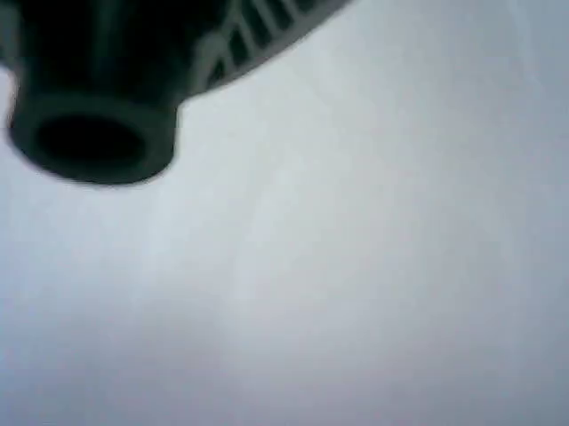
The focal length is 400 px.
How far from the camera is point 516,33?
0.498ft

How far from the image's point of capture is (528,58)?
156 millimetres

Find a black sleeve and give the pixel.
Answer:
(88,142)

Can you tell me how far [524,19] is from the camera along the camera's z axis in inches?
5.90

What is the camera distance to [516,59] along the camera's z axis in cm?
15.6

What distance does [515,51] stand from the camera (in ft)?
0.507

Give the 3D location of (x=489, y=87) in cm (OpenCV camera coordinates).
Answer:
(7.8, -5.0, 16.0)

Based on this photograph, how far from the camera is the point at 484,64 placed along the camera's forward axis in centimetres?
15.7

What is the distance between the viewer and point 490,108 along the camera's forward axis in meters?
0.164

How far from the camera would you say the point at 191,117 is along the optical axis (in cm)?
16.4

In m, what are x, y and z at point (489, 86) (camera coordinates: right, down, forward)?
(0.078, -0.051, 0.160)
